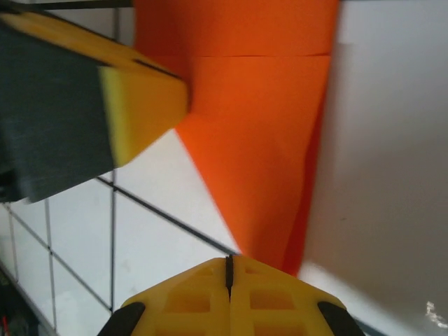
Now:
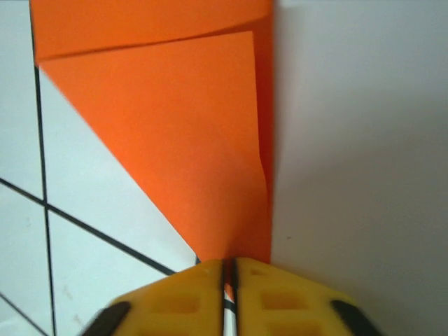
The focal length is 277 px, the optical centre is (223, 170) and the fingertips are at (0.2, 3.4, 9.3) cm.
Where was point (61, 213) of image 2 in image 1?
[127, 194]
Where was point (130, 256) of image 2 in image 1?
[188, 234]
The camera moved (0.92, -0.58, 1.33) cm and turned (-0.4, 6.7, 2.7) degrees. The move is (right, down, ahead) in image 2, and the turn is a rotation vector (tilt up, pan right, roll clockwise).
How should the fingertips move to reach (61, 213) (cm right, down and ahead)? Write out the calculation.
Match in image 1: (127, 194)
Lens distortion: small
Without the rotation = (127, 194) rotated by (0.4, -6.7, -2.7) degrees = (90, 199)
Disparity in x = 90 - 61 = 29 px
Pixels from centre = 90 - 223 = -133 px
Depth = (focal length · move right - pixels from centre · move ahead) / disparity = (277 · 0.92 - (-133) · 1.33) / 29 = (254.84 - (-176.89)) / 29 = 431.73 / 29 = 14.9 cm
Right of the camera = (x - centre x) · depth / focal length = (61 - 223) · 14.9 / 277 = -8.7 cm
Down from the camera = (y - centre y) · depth / focal length = (213 - 170) · 14.9 / 277 = 2.3 cm
From the fingertips = (right, down, depth) - fingertips = (-8.7, 2.3, 14.9) - (0.2, 3.4, 9.3) = (-8.9, -1.1, 5.6) cm
Between the fingers? no
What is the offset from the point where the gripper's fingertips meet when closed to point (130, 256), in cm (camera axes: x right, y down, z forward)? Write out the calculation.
Match in image 1: (188, 234)
Lens distortion: small
Without the rotation = (188, 234) rotated by (0.4, -6.7, -2.7) degrees = (158, 236)
Disparity in x = 158 - 130 = 28 px
Pixels from centre = 158 - 223 = -65 px
Depth = (focal length · move right - pixels from centre · move ahead) / disparity = (277 · 0.92 - (-65) · 1.33) / 28 = (254.84 - (-86.45)) / 28 = 341.29 / 28 = 12.2 cm
Right of the camera = (x - centre x) · depth / focal length = (130 - 223) · 12.2 / 277 = -4.1 cm
Down from the camera = (y - centre y) · depth / focal length = (256 - 170) · 12.2 / 277 = 3.8 cm
From the fingertips = (right, down, depth) - fingertips = (-4.1, 3.8, 12.2) - (0.2, 3.4, 9.3) = (-4.3, 0.4, 2.9) cm
Between the fingers? no
